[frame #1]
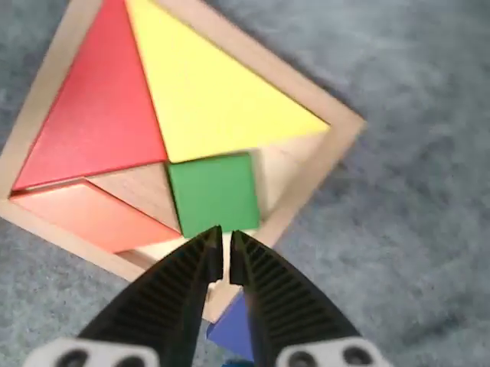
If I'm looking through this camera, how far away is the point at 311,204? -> Approximately 16.9 centimetres.
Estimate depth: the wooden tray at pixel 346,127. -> Approximately 14.9 centimetres.
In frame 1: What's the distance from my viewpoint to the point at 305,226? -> Approximately 17.2 centimetres.
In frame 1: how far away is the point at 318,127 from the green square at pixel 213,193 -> Approximately 5.4 centimetres.
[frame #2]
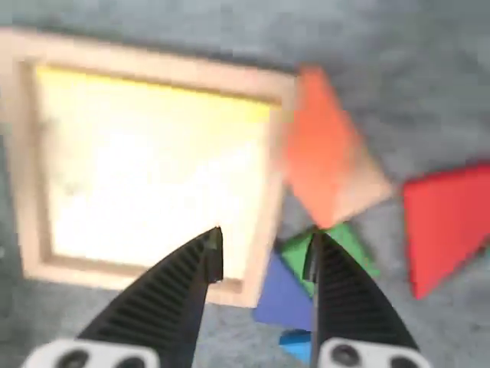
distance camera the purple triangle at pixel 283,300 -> Approximately 18.4 centimetres.
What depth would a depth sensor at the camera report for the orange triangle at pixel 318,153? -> Approximately 15.3 centimetres.
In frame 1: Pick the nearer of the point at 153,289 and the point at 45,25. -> The point at 153,289.
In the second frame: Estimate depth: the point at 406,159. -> Approximately 16.1 centimetres.
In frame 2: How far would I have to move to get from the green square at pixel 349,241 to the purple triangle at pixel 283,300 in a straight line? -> Approximately 4.8 centimetres.
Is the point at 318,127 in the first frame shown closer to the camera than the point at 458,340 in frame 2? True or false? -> True.
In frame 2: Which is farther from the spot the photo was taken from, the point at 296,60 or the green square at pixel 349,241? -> The green square at pixel 349,241.
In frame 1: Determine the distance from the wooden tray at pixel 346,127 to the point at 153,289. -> Approximately 10.2 centimetres.
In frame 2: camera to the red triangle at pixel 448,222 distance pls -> Approximately 16.6 centimetres.
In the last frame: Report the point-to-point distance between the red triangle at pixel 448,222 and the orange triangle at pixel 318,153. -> Approximately 7.3 centimetres.
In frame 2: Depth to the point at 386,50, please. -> Approximately 14.3 centimetres.
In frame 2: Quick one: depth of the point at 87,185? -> Approximately 16.8 centimetres.
